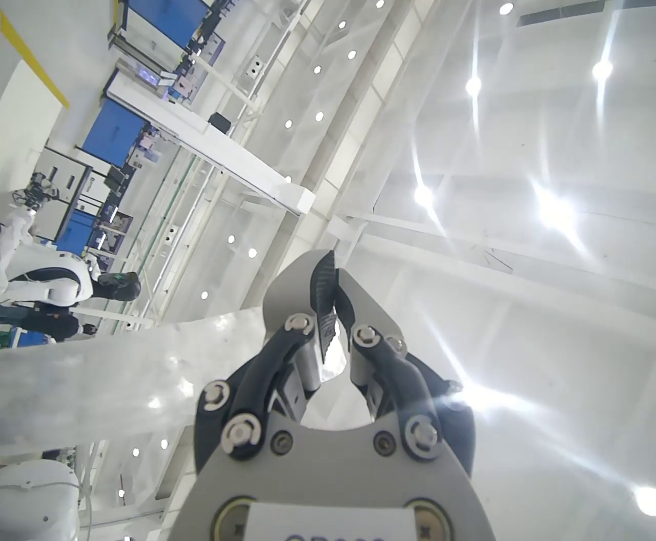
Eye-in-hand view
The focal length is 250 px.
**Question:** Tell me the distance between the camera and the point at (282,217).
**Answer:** 840 centimeters

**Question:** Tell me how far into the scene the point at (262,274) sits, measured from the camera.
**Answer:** 855 centimeters

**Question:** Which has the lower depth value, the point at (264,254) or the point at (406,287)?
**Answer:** the point at (406,287)

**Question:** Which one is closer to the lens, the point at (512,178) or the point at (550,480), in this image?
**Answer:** the point at (550,480)

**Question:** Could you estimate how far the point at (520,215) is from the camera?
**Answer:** 578 centimeters

